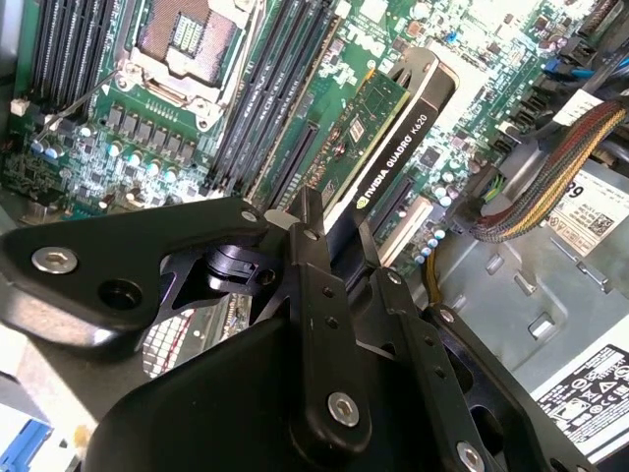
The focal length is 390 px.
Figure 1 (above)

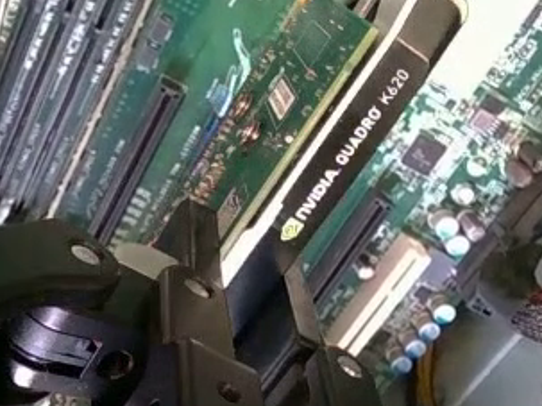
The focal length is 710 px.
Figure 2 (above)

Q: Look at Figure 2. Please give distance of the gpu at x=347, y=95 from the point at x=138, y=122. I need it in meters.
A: Approximately 0.12 m.
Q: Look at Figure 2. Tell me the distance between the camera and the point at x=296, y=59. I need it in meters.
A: Approximately 0.15 m.
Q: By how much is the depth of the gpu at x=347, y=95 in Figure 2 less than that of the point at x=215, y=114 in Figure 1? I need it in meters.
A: 0.13 m.
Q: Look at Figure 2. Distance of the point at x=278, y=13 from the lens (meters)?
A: Approximately 0.23 m.
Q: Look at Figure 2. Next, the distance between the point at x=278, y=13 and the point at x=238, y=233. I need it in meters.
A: Approximately 0.11 m.
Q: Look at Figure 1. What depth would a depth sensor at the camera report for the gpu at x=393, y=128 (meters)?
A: Approximately 0.12 m.
